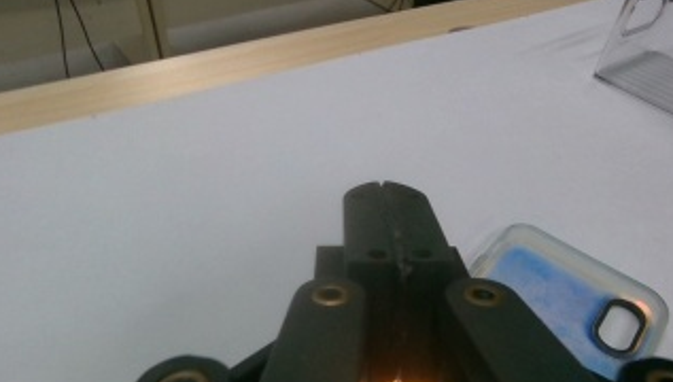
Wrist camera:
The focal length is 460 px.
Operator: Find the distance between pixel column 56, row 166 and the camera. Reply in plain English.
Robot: Somewhere near 0.251 m.
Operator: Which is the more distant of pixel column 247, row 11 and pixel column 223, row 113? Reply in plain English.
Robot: I'd go with pixel column 247, row 11.
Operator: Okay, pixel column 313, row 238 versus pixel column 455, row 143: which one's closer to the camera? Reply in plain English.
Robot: Pretty sure it's pixel column 313, row 238.
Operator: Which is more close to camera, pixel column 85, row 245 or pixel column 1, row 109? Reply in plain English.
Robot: Pixel column 85, row 245 sits closer.
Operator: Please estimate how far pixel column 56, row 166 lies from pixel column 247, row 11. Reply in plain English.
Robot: About 1.391 m.
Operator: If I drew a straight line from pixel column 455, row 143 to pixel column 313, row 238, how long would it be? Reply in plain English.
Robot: I'd say 0.120 m.
